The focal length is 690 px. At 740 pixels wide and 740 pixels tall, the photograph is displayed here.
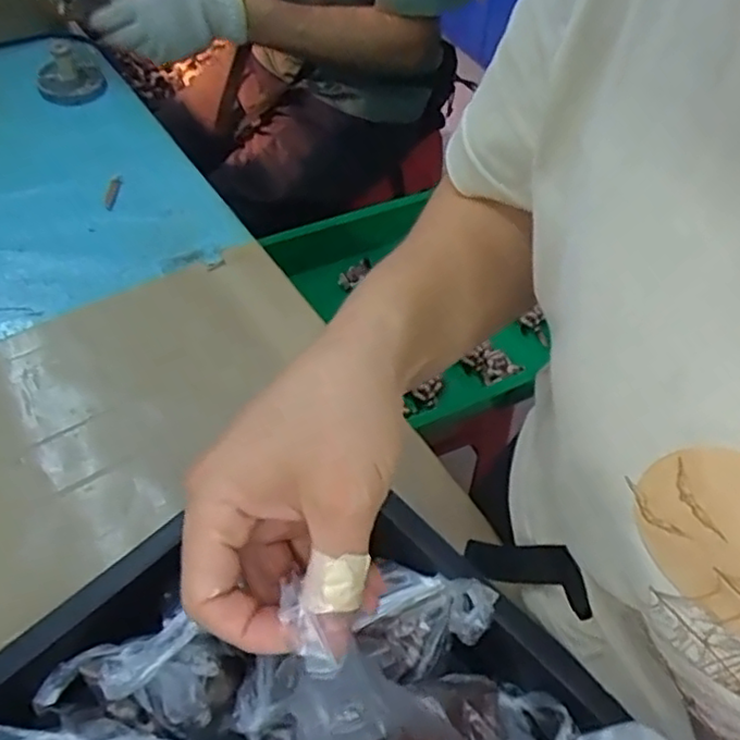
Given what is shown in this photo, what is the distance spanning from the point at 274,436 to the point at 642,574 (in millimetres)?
146

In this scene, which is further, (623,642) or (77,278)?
(77,278)

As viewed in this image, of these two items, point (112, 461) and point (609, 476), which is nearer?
point (609, 476)

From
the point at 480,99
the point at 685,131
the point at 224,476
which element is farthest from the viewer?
the point at 480,99

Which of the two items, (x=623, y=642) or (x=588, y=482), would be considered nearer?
(x=588, y=482)

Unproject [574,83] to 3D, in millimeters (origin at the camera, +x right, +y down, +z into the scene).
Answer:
(70, -99, 239)

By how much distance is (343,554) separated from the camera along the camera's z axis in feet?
0.77

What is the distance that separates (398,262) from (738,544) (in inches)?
6.42

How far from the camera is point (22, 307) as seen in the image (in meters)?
0.66

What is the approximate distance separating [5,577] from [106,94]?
617 mm

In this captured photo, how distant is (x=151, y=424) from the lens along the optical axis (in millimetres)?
597

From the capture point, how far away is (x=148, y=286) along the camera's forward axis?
26.73 inches

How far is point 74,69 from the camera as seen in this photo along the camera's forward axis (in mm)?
831

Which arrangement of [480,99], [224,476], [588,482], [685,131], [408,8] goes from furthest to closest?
[408,8], [480,99], [588,482], [224,476], [685,131]

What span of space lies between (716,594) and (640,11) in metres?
0.19

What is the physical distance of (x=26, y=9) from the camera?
82.9 centimetres

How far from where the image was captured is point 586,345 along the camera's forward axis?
0.884 feet

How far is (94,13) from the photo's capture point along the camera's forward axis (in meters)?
0.82

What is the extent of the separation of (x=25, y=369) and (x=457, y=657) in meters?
0.43

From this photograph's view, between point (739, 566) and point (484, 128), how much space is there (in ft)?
0.69

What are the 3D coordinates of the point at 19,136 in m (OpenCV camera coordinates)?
(-0.393, -0.261, 0.776)

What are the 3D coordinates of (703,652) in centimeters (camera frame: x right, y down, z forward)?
(12.0, 10.2, 25.0)

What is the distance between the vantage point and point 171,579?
1.424 ft
